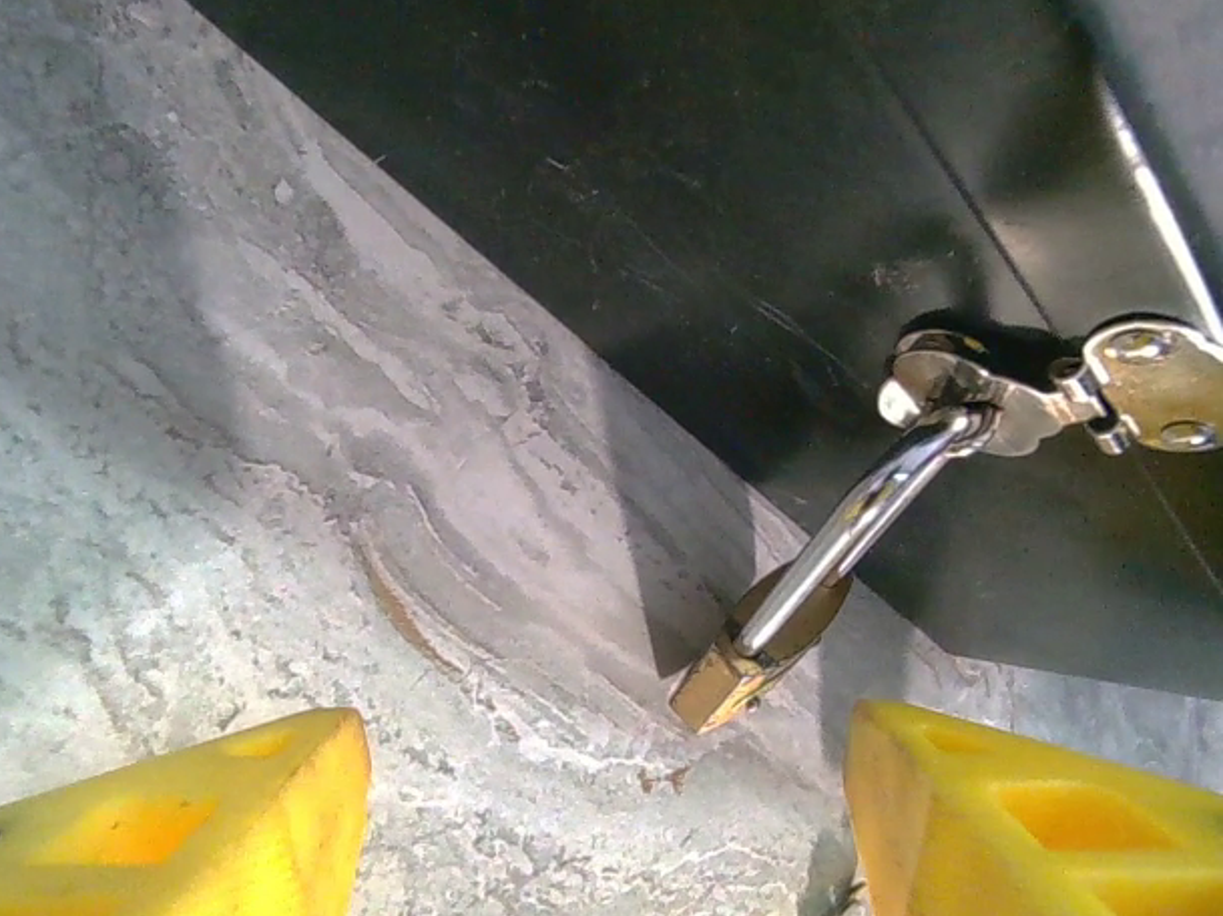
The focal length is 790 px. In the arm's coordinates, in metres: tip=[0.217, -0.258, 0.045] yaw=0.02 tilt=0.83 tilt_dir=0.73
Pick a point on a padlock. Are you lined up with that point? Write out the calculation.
Padlock: at (738, 667)
Going straight down, the gripper lands at: (465, 695)
Error right in the picture ≈ 0.035 m
Error up in the picture ≈ 0.003 m
Picture right, in the arm's axes = (cos(yaw), sin(yaw)) = (cos(0.02), sin(0.02)) = (1.000, 0.020)
Picture up, in the arm's axes = (-sin(yaw), cos(yaw)) = (-0.020, 1.000)
Move = error right × picture right + error up × picture up = 0.035 × (1.000, 0.020) + 0.003 × (-0.020, 1.000) = (0.035, 0.004) m
Target = tip + move = (0.217, -0.258) + (0.035, 0.004) = (0.252, -0.254) m
Length of the move = √(0.035² + 0.004²) = 0.035 m
Lined up (within 0.02 m)? 0.035 ≥ 0.02, so no
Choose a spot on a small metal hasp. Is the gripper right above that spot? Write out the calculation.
Small metal hasp: at (983, 380)
Going straight down, the gripper lands at: (465, 695)
Error right in the picture ≈ 0.029 m
Error up in the picture ≈ 0.042 m
Picture right, in the arm's axes = (cos(yaw), sin(yaw)) = (cos(0.02), sin(0.02)) = (1.000, 0.020)
Picture up, in the arm's axes = (-sin(yaw), cos(yaw)) = (-0.020, 1.000)
Move = error right × picture right + error up × picture up = 0.029 × (1.000, 0.020) + 0.042 × (-0.020, 1.000) = (0.028, 0.043) m
Target = tip + move = (0.217, -0.258) + (0.028, 0.043) = (0.245, -0.215) m
Length of the move = √(0.028² + 0.043²) = 0.051 m
Lined up (within 0.02 m)? 0.051 ≥ 0.02, so no
